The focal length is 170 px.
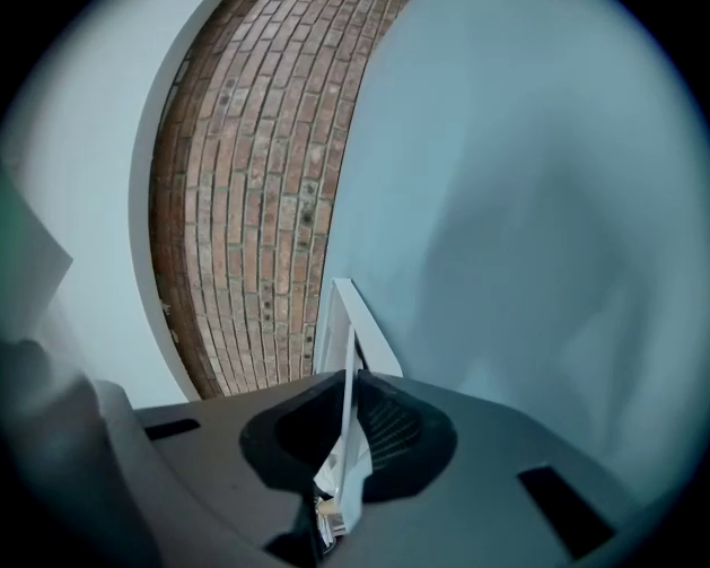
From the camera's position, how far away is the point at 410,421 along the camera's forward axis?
2.50 inches

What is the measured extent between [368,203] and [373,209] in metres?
0.028

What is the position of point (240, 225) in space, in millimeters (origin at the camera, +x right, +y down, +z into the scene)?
(-382, -199, 497)

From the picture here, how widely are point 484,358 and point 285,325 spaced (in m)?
0.731

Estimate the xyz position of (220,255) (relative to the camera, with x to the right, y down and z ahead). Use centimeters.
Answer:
(-47.8, -10.3, 51.4)

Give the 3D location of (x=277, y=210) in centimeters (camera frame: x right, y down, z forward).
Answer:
(-25.6, -24.3, 51.2)

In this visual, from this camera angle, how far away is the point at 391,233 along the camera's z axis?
174 mm

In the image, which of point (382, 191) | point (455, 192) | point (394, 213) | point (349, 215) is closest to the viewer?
point (455, 192)

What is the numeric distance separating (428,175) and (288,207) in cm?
51.3

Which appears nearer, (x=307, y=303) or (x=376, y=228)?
(x=376, y=228)

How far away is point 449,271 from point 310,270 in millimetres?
571

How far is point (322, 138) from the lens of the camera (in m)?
0.451

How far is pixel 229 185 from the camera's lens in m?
0.437

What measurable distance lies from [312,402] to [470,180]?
0.151m

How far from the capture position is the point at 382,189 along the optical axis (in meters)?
0.203

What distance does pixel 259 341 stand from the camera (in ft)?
2.251

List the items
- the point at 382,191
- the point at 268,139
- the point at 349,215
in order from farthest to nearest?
the point at 268,139 → the point at 349,215 → the point at 382,191

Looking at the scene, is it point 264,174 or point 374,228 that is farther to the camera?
point 264,174

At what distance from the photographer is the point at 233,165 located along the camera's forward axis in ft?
1.360

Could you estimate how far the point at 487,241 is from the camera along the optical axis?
0.243ft

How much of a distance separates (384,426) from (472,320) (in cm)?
7.6

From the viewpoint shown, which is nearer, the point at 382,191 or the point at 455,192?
the point at 455,192

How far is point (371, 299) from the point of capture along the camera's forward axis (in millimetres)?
208
